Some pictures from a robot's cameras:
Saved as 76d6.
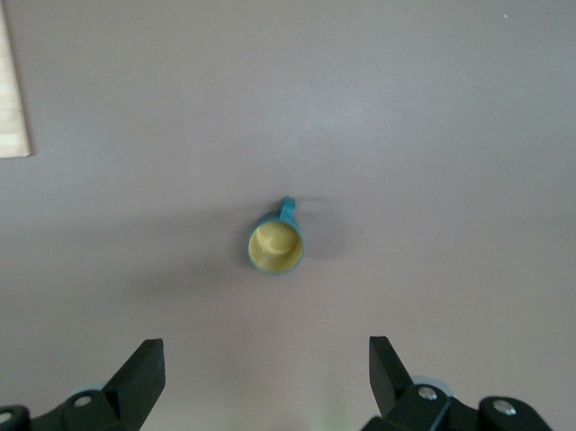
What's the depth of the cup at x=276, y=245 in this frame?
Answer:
The range from the camera to the cup at x=276, y=245 is 58.6 cm.
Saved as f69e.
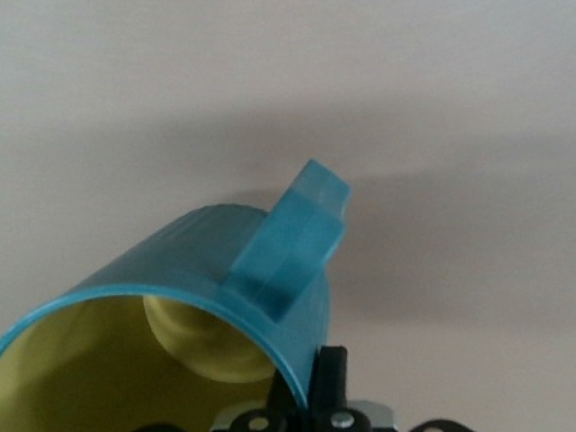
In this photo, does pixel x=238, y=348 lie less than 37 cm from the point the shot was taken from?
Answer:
yes
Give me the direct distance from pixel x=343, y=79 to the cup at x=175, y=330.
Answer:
The distance from pixel x=343, y=79 to the cup at x=175, y=330 is 13.0 cm.
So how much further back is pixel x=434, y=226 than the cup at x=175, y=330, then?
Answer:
Pixel x=434, y=226 is more remote from the camera than the cup at x=175, y=330 by 4.7 cm.
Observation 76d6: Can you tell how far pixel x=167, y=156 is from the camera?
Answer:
The distance between the lens and pixel x=167, y=156 is 56.9 cm.
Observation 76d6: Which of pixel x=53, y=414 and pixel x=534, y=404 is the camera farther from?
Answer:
Between pixel x=53, y=414 and pixel x=534, y=404, the greater distance from the camera belongs to pixel x=534, y=404.
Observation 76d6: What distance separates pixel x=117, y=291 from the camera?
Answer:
From where the picture was taken, pixel x=117, y=291 is about 61.0 cm away.
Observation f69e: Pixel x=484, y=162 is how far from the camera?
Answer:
The estimated depth of pixel x=484, y=162 from the camera is 25.0 cm.
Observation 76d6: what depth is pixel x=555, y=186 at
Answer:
The camera is separated from pixel x=555, y=186 by 57.3 cm.
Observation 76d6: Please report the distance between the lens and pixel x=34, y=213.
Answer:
In camera coordinates, pixel x=34, y=213 has a depth of 58.6 cm.
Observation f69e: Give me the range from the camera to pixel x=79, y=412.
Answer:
Pixel x=79, y=412 is at a depth of 17.1 cm.
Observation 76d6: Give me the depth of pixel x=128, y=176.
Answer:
From the lens, pixel x=128, y=176 is about 57.5 cm away.
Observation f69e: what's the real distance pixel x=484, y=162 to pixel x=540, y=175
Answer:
The segment joining pixel x=484, y=162 and pixel x=540, y=175 has a length of 2.7 cm.
